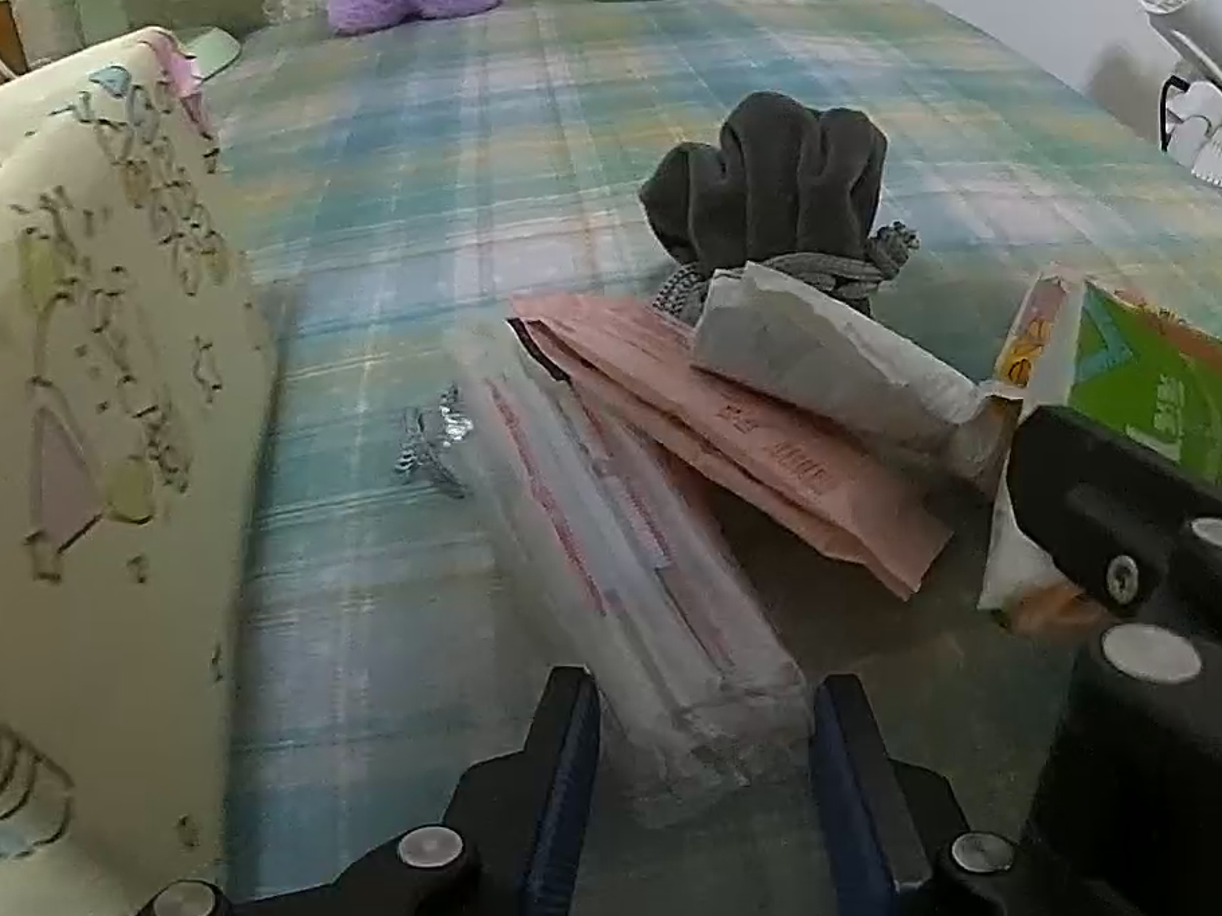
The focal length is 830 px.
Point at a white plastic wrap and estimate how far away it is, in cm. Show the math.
Position in the image: (599, 525)
Edge pixels: (533, 600), (703, 508)
Size in the image = √((703 - 533)² + (600 - 508)²) = 193 px
Real size ≈ 3.2 cm
Depth = focal length × real size / size in the image = 830 × 3.2 / 193 = 13.8 cm
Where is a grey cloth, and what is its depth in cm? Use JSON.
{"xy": [786, 192], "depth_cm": 16.5}
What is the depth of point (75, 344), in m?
0.089
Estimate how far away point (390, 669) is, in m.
0.140
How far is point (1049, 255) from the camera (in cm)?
24.2
